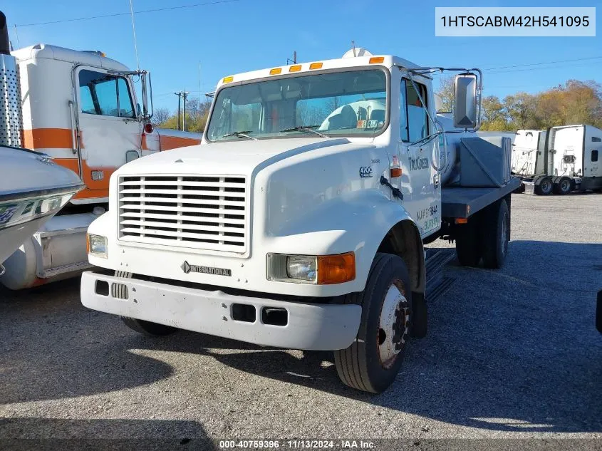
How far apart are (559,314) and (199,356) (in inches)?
142

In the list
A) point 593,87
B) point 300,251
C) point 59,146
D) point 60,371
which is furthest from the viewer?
point 593,87

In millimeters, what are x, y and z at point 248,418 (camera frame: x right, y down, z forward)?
(-319, 1183, 3188)

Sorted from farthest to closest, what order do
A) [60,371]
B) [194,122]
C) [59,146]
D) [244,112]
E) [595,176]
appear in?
[595,176]
[194,122]
[59,146]
[244,112]
[60,371]

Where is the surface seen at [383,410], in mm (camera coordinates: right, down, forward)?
(526, 1174, 3309)

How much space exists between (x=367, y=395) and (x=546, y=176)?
23.3 meters

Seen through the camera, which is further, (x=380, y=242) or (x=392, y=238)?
(x=392, y=238)

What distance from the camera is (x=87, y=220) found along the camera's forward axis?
5.96 meters

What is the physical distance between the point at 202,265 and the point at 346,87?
196 cm

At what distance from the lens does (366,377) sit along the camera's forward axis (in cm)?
326

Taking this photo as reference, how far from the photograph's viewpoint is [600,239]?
10.4 m

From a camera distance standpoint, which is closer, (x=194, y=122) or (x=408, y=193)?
(x=408, y=193)

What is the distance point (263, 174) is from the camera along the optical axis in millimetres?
3041

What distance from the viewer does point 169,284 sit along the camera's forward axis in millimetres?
3428

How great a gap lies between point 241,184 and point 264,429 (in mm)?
1448

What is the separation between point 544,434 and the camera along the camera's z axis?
9.92 feet

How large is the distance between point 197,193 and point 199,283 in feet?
2.01

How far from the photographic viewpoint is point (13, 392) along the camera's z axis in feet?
11.5

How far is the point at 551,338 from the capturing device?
15.0ft

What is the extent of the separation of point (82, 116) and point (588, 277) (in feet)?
21.9

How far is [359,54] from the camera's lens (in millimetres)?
4668

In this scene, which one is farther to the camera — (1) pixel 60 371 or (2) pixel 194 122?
(2) pixel 194 122

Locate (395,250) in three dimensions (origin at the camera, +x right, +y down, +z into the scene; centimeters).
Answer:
(74, 19, 404)
